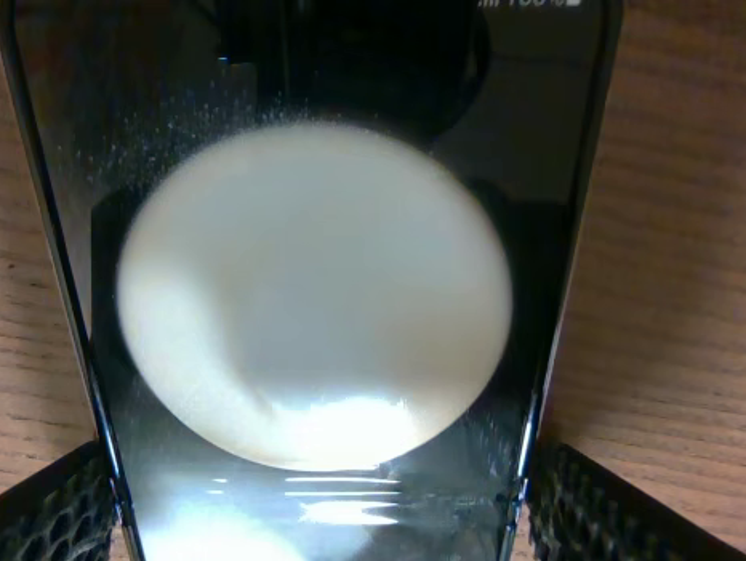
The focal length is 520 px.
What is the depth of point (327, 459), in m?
0.085
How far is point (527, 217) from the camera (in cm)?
7.0
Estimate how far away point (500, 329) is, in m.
0.075
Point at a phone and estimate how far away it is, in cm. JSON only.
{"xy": [471, 77], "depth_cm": 6.2}
